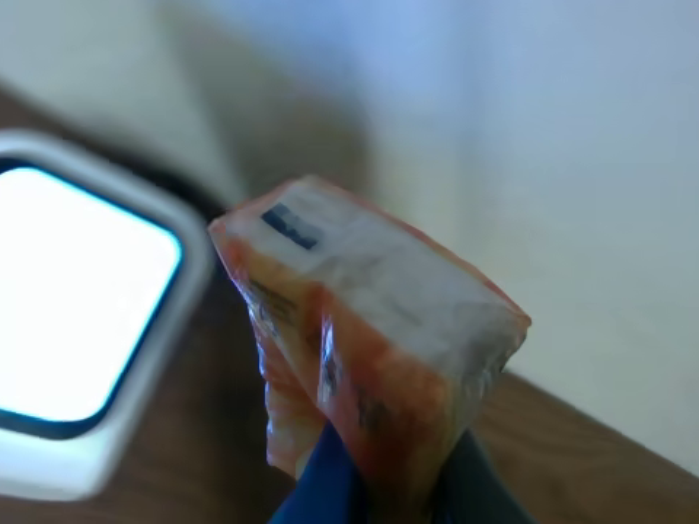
Depth to the white scanner at [47, 293], please. 166 mm.
How far is point [506, 265] from where the picture was taken? 254 mm.
Check whether the distance from the camera to point [34, 179] exceeds 80 mm. Answer yes or no. Yes.
